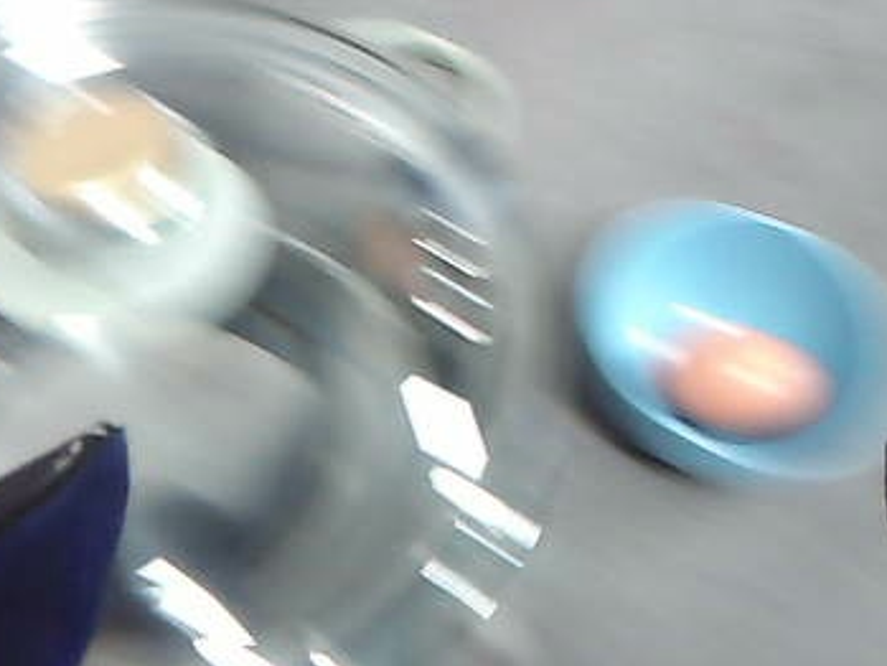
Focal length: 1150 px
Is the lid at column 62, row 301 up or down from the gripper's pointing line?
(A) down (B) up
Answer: A
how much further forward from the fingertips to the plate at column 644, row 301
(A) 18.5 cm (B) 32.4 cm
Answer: B
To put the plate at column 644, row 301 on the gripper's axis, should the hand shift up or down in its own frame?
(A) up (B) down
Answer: B
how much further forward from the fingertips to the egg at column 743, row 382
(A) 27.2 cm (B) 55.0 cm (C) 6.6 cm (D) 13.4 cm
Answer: A
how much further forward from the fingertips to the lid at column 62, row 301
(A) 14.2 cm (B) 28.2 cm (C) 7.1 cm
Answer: A
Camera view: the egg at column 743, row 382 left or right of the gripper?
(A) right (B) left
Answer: A
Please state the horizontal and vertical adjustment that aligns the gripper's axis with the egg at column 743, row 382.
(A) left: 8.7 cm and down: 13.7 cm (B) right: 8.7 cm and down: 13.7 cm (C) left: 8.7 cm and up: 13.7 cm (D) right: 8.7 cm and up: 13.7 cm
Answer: B
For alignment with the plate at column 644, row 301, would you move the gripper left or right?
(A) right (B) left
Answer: A
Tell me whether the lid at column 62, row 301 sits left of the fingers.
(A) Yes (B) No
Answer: A
